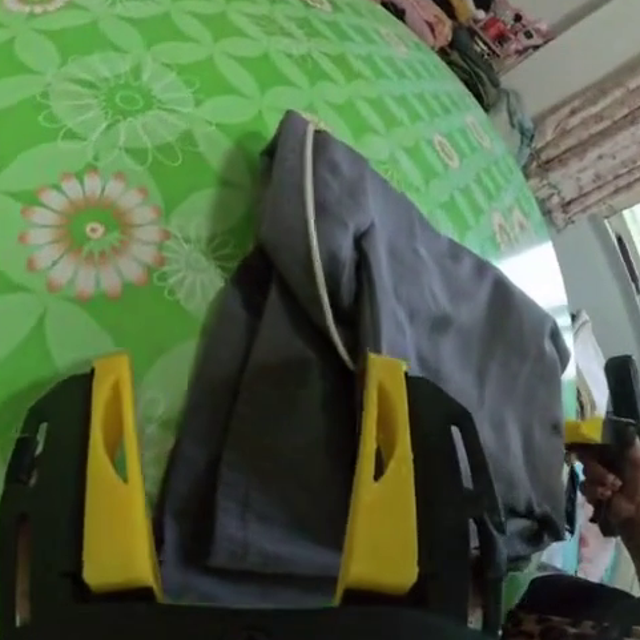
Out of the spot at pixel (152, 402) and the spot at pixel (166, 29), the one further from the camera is the spot at pixel (166, 29).
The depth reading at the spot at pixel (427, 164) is 44.3 cm.
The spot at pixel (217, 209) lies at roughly 23.4 cm from the camera.
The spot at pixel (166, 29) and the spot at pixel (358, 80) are 23.9 cm apart.
